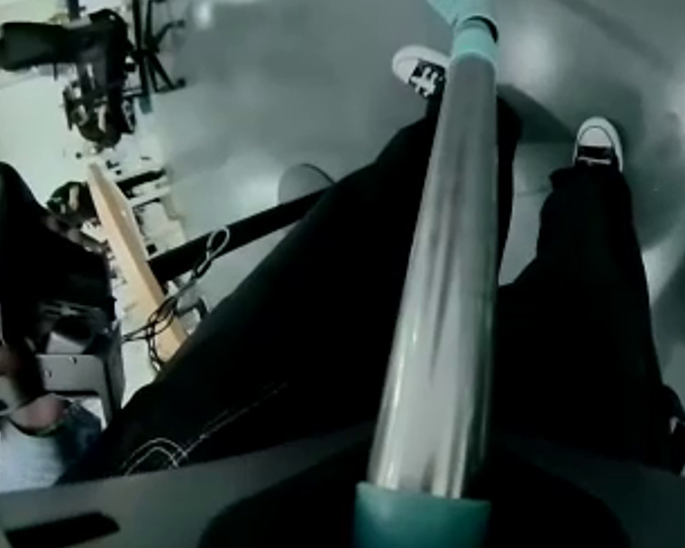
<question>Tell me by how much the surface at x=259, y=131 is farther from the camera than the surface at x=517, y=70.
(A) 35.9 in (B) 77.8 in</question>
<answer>(A)</answer>
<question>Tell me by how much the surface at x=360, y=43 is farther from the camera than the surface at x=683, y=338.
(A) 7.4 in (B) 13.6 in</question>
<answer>(B)</answer>
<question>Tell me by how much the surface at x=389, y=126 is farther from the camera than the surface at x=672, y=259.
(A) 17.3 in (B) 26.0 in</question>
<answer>(A)</answer>
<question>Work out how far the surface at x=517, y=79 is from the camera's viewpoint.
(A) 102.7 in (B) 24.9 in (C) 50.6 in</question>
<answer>(B)</answer>
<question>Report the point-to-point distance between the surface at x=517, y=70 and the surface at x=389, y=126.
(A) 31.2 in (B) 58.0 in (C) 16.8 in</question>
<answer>(C)</answer>
